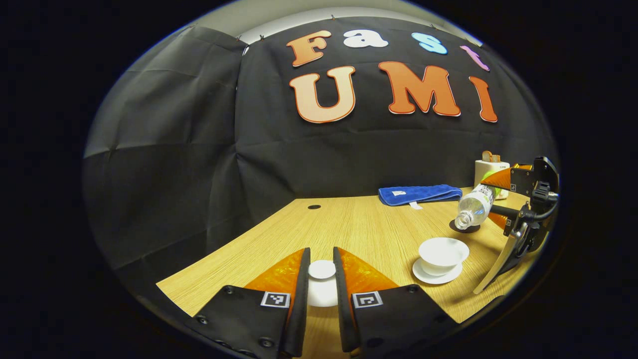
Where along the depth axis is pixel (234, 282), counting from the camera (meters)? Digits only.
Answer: 0.207
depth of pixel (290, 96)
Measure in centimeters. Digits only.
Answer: 71.9
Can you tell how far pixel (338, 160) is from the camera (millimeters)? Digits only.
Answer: 772
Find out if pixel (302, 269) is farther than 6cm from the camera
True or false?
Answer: true
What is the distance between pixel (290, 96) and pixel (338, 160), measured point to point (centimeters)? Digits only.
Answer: 46.3
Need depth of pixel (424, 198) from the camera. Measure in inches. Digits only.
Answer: 21.8
